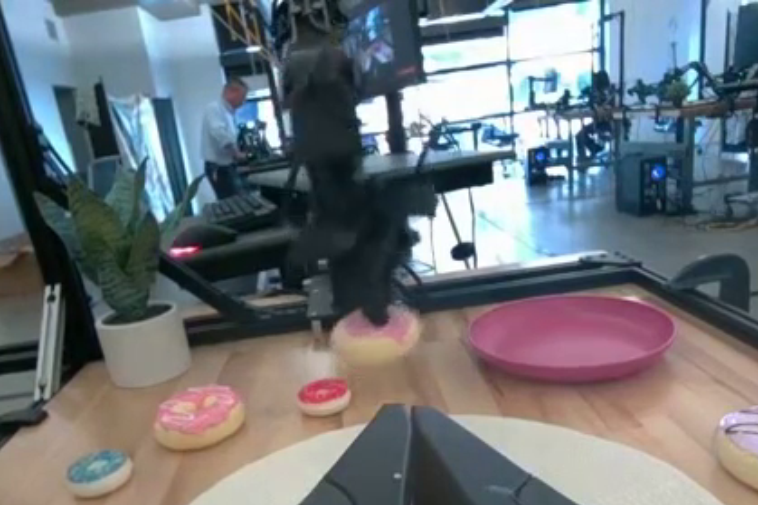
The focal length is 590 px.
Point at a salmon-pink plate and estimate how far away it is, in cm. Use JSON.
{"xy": [552, 337], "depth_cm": 61.9}
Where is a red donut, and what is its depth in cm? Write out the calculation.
Pixel: (322, 397)
Opposite edges: (297, 397), (350, 397)
Size in pixels = 350 − 297 = 53 px
Real size ≈ 4.9 cm
Distance from the camera = focal length × real size / size in pixels = 590 × 4.9 / 53 = 54.5 cm
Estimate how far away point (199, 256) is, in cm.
98.6
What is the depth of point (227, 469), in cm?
46.6
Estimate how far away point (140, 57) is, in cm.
392.8
